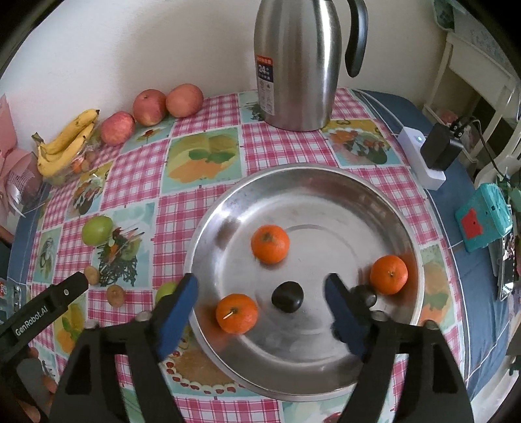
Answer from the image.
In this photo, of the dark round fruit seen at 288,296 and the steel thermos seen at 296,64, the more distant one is the steel thermos.
